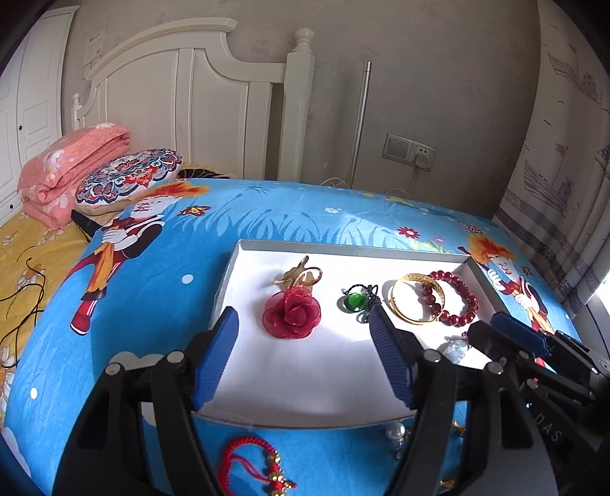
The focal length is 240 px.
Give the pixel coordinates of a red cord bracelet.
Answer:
[251, 463]

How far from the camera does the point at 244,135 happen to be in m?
0.712

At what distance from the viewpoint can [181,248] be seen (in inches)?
9.99

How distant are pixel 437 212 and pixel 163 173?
0.673 meters

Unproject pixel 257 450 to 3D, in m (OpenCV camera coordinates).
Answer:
(-0.029, 0.126, 0.108)

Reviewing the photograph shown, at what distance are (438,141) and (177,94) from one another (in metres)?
0.951

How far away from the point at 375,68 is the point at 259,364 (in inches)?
31.12

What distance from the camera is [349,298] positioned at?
0.701 ft

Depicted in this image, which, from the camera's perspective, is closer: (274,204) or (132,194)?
(274,204)

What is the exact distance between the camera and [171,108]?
683 mm

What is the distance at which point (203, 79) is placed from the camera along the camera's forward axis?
1.991ft

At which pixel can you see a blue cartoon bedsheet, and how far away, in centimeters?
(152, 275), 21.5 centimeters

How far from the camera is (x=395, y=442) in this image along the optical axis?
0.111m

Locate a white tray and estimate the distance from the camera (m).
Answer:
(244, 263), 0.228 m

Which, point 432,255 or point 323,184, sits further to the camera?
point 323,184

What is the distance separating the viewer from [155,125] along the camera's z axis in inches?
28.82

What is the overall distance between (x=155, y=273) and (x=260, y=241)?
0.122 metres

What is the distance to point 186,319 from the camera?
0.182 m

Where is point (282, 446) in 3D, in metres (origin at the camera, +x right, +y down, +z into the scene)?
(-0.014, 0.126, 0.112)

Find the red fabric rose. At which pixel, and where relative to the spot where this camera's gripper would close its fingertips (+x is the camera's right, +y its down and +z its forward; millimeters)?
(292, 312), offset (-8, 11, 42)

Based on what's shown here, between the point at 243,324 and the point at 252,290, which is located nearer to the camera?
the point at 243,324
